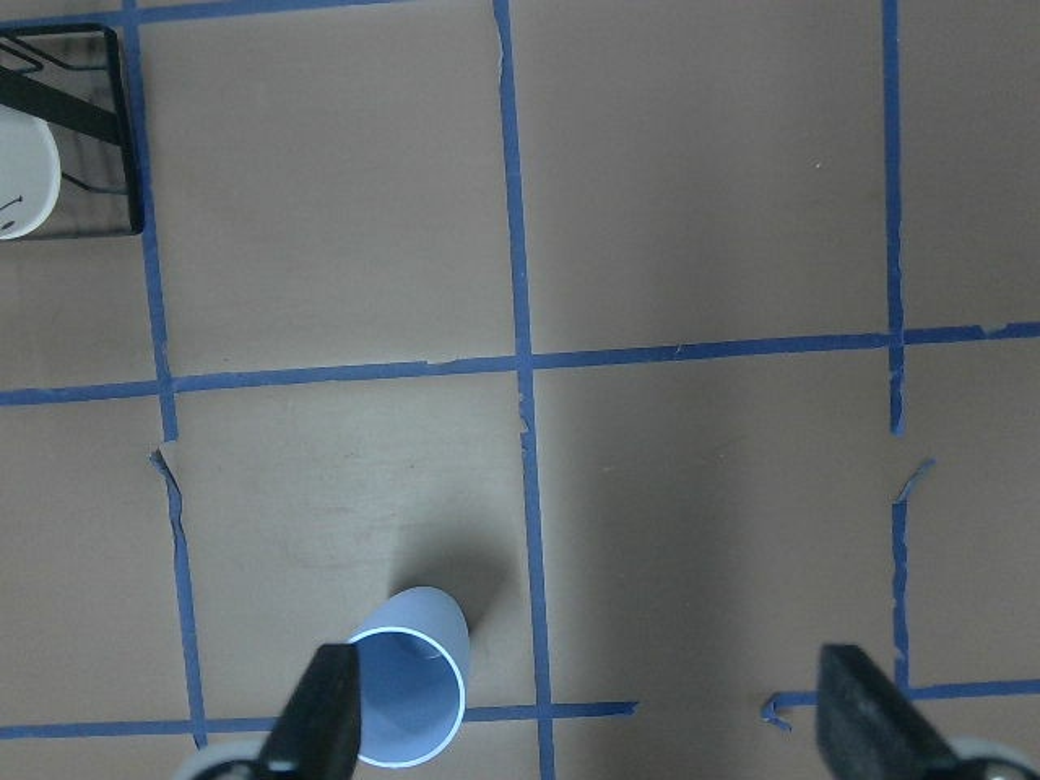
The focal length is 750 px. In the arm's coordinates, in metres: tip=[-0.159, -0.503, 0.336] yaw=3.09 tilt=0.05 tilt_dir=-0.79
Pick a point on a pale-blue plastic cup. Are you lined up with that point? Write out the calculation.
Pale-blue plastic cup: at (395, 732)
Where the gripper would land: (561, 442)
Offset right in the image ≈ -0.101 m
Offset up in the image ≈ -0.165 m
Image right, in the arm's axes = (cos(yaw), sin(yaw)) = (cos(3.09), sin(3.09)) = (-0.999, 0.052)
Image up, in the arm's axes = (-sin(yaw), cos(yaw)) = (-0.052, -0.999)
Move = offset right × image right + offset up × image up = -0.101 × (-0.999, 0.052) + (-0.165) × (-0.052, -0.999) = (0.109, 0.160) m
Target = tip + move = (-0.159, -0.503) + (0.109, 0.160) = (-0.050, -0.343) m
Distance to move = √(0.109² + 0.160²) = 0.194 m
Lined up (within 0.02 m)? 0.194 ≥ 0.02, so no
